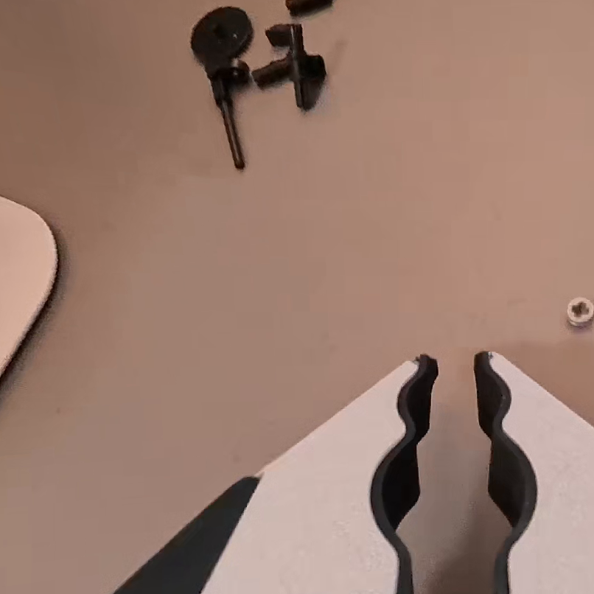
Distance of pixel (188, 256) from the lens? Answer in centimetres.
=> 22.5 cm
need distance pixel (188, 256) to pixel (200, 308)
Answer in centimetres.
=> 2.1 cm
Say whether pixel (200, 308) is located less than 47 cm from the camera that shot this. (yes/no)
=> Yes
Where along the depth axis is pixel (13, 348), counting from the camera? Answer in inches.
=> 9.2 in
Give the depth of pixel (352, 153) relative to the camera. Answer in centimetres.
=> 21.4 cm
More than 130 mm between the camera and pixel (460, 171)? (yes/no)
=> Yes
